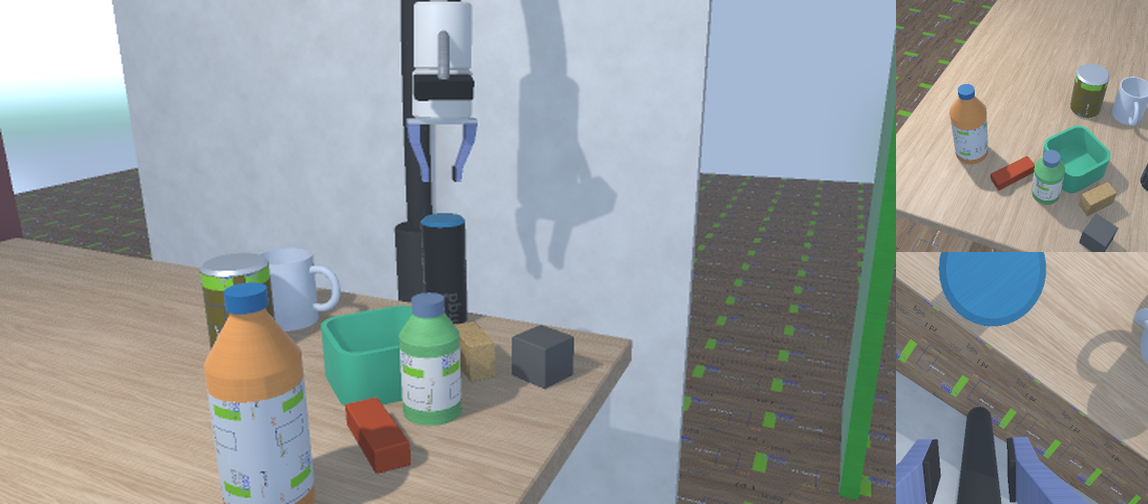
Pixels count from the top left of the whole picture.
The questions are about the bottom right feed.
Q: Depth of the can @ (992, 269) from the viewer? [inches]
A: 5.0
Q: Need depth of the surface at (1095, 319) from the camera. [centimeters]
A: 28.0
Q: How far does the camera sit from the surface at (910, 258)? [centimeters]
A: 23.8
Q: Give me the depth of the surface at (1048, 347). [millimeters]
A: 279
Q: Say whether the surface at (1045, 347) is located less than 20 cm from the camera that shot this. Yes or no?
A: No
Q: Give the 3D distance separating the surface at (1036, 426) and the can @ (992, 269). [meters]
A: 0.910
